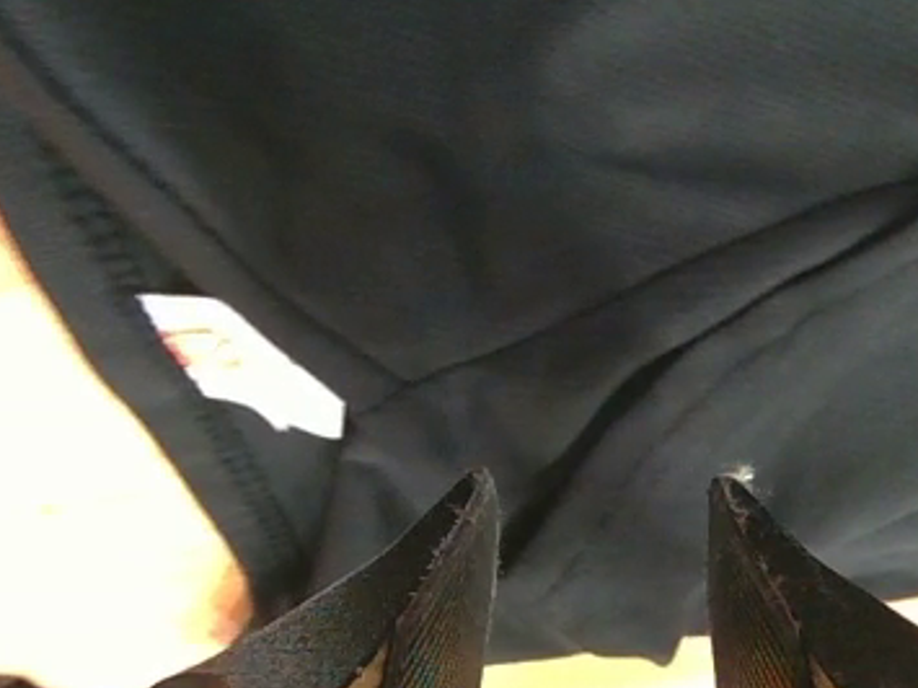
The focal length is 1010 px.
### gripper axis vs the black cloth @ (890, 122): inside 1.5 inches?
A: No
B: Yes
A

### depth of the black cloth
A: 19.2 inches
B: 35.3 inches
C: 5.7 inches
D: 10.5 inches
C

### How much space is there between your fingertips and the white label?
A: 1.2 inches
B: 0.6 inches
C: 2.4 inches
C

